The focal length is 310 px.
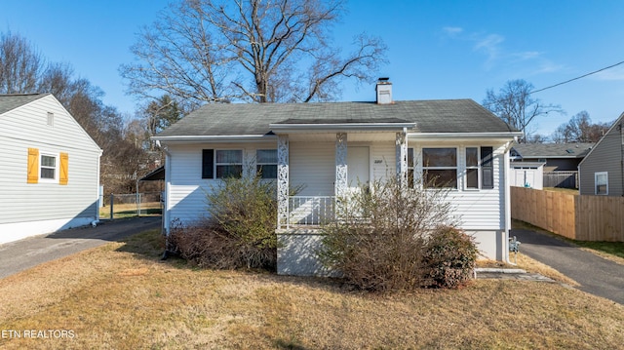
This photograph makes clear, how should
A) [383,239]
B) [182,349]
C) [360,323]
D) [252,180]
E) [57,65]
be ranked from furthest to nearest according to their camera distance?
1. [57,65]
2. [252,180]
3. [383,239]
4. [360,323]
5. [182,349]

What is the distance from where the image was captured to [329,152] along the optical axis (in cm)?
913

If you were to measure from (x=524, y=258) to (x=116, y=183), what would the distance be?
1186 inches

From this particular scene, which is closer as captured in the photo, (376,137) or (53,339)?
(53,339)

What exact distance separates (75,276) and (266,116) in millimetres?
6846

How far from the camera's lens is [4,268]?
7.61 metres

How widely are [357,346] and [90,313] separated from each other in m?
4.26

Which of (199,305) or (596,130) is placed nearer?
(199,305)

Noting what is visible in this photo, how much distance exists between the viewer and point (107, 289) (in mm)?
6098

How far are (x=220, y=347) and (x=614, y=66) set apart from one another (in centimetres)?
1627

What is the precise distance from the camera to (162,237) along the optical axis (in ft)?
32.7

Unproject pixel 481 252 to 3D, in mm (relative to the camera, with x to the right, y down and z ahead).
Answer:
(4679, 2157, 8578)

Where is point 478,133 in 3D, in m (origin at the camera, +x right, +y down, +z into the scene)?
(4.43, -1.12, 8.27)

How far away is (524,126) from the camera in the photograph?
42.3m

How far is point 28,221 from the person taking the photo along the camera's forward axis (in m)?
11.4

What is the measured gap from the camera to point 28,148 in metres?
11.4

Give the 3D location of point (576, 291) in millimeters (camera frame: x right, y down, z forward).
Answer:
(5351, 2365, 6270)

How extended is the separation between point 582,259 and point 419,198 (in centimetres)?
679

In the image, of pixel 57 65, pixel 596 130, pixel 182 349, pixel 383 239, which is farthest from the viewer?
pixel 596 130

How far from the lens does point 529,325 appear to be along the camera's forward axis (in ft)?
15.4

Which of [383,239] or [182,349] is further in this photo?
[383,239]

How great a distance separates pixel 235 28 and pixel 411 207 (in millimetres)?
20022

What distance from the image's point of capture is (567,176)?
28.2 metres
